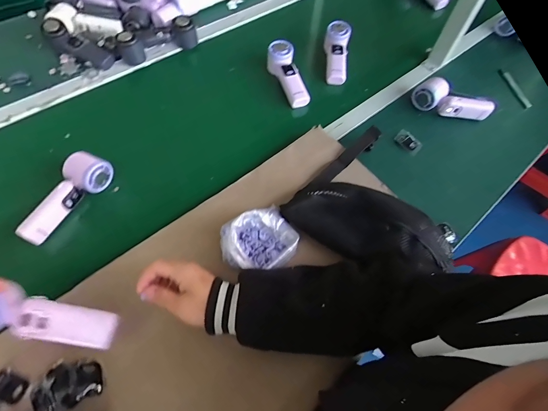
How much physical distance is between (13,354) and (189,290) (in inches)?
9.97

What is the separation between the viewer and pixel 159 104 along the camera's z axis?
0.82 m

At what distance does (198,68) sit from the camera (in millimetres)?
778

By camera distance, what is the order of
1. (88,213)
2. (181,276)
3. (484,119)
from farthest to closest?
1. (484,119)
2. (88,213)
3. (181,276)

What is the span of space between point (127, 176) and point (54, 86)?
271mm

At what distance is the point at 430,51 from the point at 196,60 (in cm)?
59.9

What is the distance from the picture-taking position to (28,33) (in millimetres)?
751

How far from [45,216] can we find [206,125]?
0.44 m

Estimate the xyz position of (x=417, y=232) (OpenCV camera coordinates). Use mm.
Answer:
(211, 40, 463)

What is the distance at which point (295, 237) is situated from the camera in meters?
0.50

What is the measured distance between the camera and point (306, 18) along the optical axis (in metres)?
1.01

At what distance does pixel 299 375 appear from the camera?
38.3 centimetres

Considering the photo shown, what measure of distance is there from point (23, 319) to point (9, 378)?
105 millimetres

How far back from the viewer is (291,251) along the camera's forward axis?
491mm

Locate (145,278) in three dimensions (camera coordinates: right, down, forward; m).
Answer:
(-0.164, 0.093, 0.399)

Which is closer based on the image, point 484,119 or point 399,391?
point 399,391

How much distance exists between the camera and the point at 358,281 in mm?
446

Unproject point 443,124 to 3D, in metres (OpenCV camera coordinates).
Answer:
(0.401, -0.191, 0.742)

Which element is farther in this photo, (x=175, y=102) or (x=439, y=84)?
(x=175, y=102)

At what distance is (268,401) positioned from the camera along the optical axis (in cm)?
37.8

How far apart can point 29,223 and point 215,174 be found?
46.9 centimetres

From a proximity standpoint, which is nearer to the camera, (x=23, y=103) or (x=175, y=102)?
(x=23, y=103)

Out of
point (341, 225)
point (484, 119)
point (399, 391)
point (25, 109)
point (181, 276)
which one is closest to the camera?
point (399, 391)
